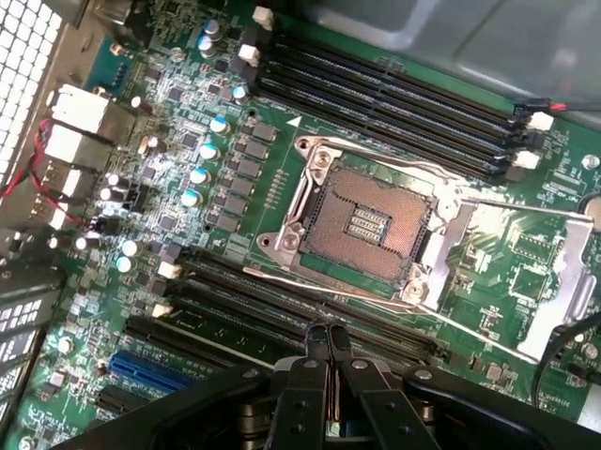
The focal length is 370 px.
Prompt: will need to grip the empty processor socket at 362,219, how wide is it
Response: Somewhere near 5.7 centimetres.

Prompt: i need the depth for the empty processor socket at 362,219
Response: Its depth is about 19.6 centimetres.

